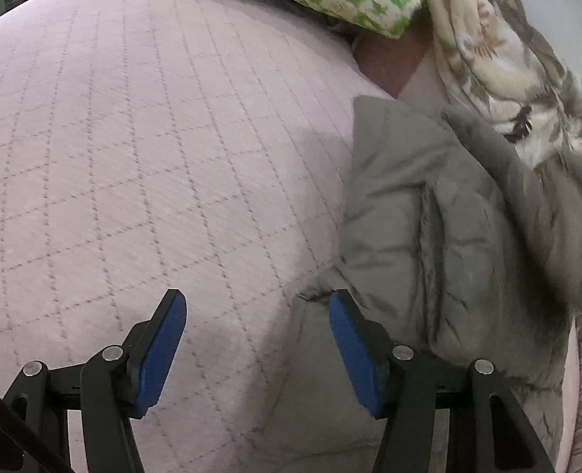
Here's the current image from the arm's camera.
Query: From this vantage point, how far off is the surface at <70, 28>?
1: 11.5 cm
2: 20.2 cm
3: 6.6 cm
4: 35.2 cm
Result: 2
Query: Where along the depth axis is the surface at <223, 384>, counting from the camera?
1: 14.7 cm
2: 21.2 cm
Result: 1
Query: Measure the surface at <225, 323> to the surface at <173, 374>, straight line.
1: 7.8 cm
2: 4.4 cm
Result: 2
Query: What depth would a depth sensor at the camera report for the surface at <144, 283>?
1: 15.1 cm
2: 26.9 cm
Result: 1
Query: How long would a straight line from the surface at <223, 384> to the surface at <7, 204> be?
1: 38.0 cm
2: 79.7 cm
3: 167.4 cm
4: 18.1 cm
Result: 4
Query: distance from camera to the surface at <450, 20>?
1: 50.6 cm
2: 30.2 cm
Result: 2
